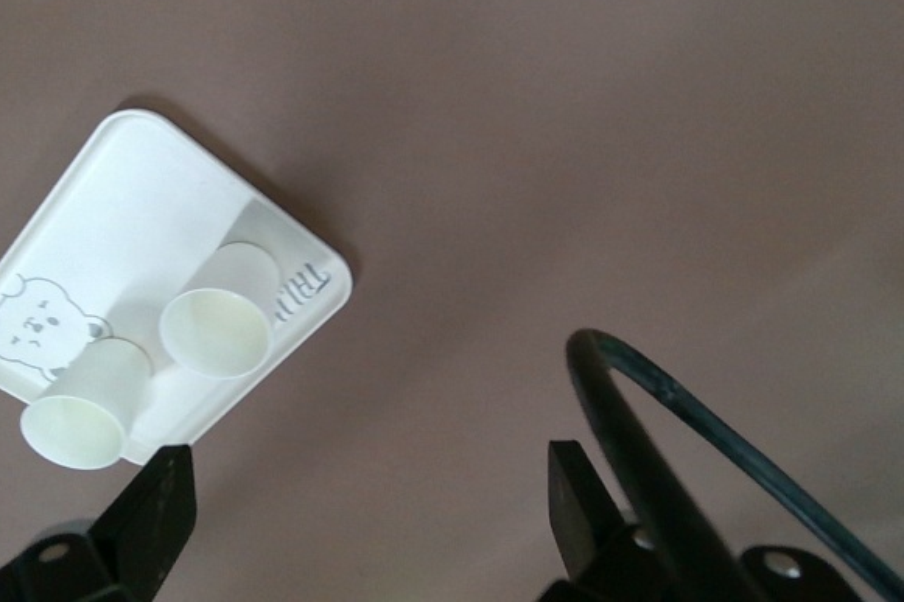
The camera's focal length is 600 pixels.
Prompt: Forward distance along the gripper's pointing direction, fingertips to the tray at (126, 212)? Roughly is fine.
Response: 295 millimeters along the approach axis.

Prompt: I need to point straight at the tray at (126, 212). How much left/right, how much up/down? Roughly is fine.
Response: Move 199 millimeters to the left and 40 millimeters up to align with the tray at (126, 212).

